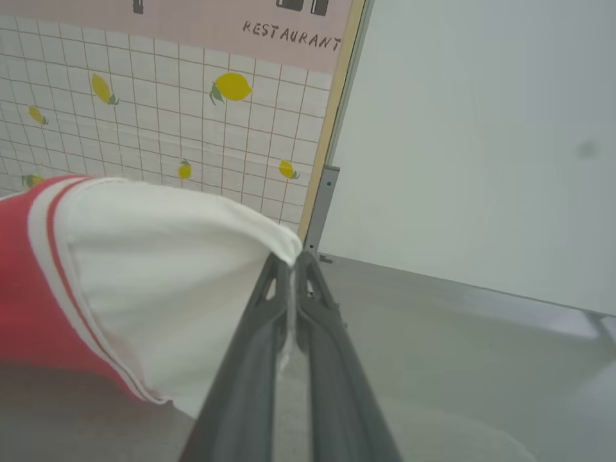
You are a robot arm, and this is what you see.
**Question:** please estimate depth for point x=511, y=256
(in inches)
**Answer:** about 38.4 in

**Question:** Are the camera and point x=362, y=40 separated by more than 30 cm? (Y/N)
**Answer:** Y

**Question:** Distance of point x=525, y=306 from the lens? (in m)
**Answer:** about 1.134 m

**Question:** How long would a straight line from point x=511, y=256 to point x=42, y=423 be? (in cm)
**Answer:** about 110.5 cm

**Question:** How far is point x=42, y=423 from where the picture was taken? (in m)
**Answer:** about 0.255 m

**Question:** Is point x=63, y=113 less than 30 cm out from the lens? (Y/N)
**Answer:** N

